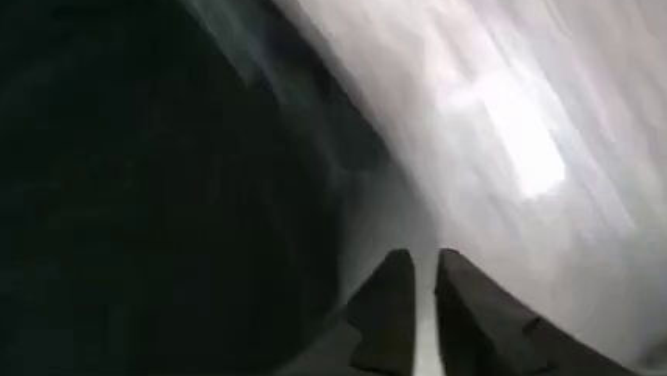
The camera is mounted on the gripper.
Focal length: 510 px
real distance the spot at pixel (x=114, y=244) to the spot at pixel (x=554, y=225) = 7 in
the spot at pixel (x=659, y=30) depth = 7 in
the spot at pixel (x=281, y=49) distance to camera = 9 in
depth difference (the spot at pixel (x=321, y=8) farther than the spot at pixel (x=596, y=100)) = 1 in
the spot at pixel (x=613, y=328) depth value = 7 in
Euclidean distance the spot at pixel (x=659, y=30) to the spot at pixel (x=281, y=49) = 6 in
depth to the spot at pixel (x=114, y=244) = 9 in
